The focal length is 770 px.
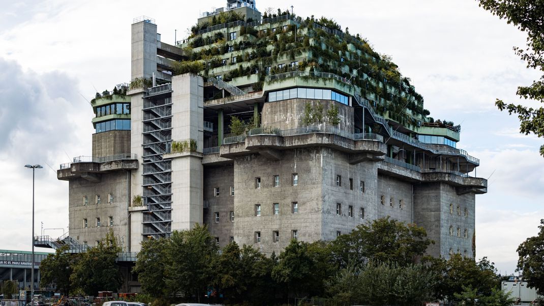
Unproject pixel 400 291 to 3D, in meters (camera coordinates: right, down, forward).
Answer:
(13.17, 14.24, 78.94)

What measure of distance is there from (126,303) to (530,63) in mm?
44464

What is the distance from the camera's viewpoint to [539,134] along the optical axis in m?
43.6

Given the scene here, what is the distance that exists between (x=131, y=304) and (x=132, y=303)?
327mm

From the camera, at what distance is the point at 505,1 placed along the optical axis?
1802 inches

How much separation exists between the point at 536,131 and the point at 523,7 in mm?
7355

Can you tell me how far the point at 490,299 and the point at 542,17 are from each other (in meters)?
36.3

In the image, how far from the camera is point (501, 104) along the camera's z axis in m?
45.0

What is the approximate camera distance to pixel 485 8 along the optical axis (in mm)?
46031

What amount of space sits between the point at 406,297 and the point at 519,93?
38790 millimetres

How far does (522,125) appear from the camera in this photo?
44.8 m

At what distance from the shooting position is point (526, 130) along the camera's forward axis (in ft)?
146

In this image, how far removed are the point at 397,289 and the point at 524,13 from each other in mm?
40526

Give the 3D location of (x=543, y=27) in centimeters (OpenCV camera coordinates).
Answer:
(1592, -737, 4516)

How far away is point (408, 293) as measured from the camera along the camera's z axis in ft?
260

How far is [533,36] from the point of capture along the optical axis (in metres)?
45.4

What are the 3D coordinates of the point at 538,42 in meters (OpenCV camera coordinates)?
(15.46, -6.44, 44.69)

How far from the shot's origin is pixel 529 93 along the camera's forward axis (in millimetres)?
45094
